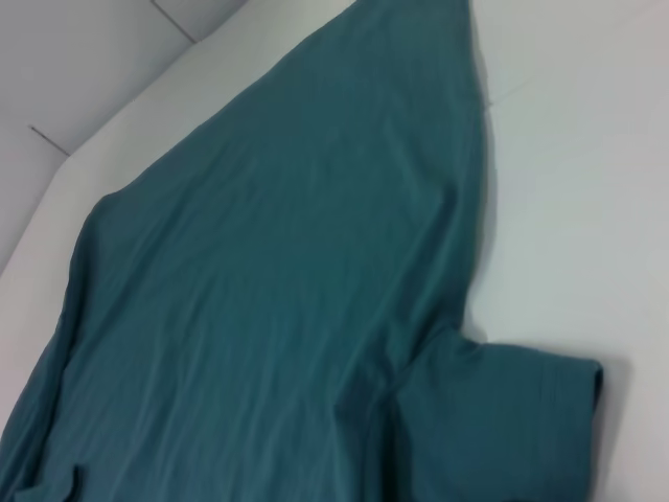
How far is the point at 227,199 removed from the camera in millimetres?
566

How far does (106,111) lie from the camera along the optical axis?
3.684 ft

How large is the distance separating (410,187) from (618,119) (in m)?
0.120

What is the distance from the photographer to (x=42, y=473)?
0.492 meters

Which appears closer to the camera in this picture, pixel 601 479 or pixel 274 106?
pixel 601 479

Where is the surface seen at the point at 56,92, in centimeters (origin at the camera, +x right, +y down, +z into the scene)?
(-48.8, -27.8, 110.3)

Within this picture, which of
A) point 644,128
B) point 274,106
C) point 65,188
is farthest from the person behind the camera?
point 65,188

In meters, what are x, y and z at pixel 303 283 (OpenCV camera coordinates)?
(-0.023, 0.019, 0.399)

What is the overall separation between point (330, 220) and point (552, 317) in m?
0.191

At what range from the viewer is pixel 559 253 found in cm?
28.0

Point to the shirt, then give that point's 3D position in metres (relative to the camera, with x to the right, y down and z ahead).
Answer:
(282, 260), at (-0.040, 0.005, 0.435)

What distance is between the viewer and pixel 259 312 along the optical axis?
16.36 inches

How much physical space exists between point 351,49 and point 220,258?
0.720ft

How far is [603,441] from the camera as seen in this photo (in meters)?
0.222

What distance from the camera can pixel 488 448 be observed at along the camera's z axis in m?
0.246

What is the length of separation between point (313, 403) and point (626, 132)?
199mm

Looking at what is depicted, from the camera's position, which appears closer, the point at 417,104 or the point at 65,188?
the point at 417,104

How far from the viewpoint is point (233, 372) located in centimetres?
39.6
